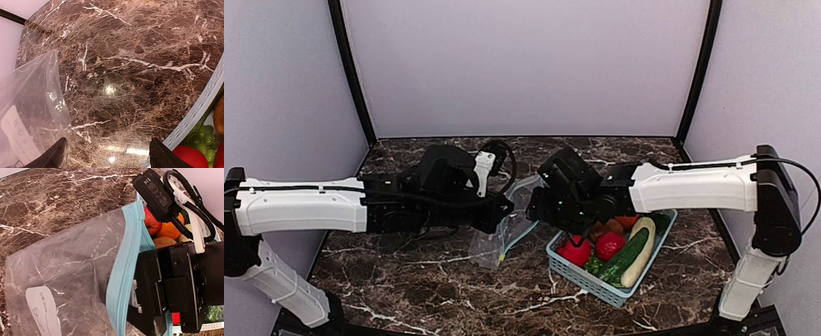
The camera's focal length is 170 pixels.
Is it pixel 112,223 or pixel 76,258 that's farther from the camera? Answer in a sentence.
Between pixel 112,223 and pixel 76,258, the object deeper in the scene is pixel 112,223.
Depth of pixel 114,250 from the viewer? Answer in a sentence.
The z-distance from the camera to pixel 114,250 is 35.4 cm.
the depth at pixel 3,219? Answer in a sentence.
From the lens, pixel 3,219 is about 33.9 cm away.
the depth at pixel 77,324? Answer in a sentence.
Measured from the camera, pixel 77,324 is 26.6 cm away.
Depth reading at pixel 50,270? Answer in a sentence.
The depth of pixel 50,270 is 30.2 cm.
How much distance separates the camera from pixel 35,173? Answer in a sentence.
Pixel 35,173 sits 44.5 cm from the camera.
